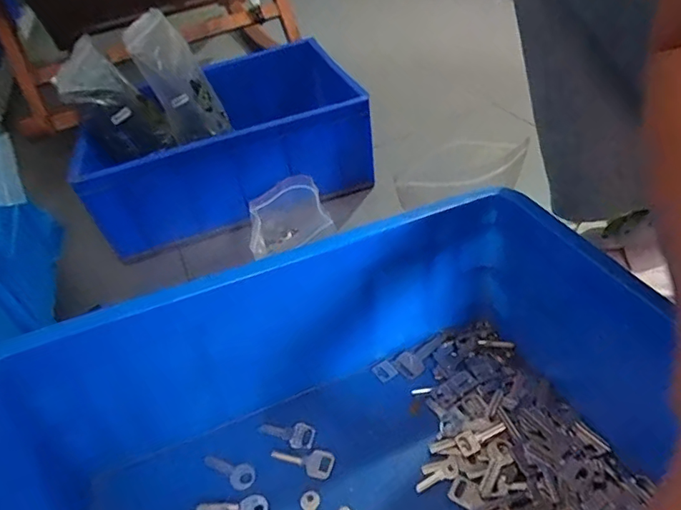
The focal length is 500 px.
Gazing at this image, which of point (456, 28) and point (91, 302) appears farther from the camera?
point (456, 28)

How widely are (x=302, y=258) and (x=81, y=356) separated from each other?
6.66 inches

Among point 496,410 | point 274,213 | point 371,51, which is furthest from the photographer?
point 371,51

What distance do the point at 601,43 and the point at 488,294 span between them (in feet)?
0.77

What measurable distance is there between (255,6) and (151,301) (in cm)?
76.2

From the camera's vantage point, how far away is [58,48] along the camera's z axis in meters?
1.58

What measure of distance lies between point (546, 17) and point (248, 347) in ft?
1.15

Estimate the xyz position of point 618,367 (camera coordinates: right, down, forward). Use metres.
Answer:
(0.241, 0.098, 0.431)

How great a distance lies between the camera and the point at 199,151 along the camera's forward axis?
0.63 m

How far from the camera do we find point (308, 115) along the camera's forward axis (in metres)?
0.65

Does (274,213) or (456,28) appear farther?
(456,28)

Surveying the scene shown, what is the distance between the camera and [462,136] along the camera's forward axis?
1954 millimetres

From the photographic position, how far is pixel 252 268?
0.37m

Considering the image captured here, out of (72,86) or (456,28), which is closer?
(72,86)

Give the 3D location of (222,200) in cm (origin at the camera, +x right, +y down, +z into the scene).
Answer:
(-16.2, -7.5, 67.9)

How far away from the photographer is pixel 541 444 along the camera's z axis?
1.312ft

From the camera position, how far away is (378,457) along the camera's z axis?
0.41m

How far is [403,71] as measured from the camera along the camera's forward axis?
1755mm

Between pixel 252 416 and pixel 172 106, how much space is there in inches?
19.05

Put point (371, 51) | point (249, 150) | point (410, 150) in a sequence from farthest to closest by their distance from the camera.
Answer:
point (410, 150), point (371, 51), point (249, 150)

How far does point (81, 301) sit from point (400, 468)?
450 millimetres

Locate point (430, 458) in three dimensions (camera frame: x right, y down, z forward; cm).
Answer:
(7.4, 16.7, 40.7)

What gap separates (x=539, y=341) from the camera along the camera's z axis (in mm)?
458
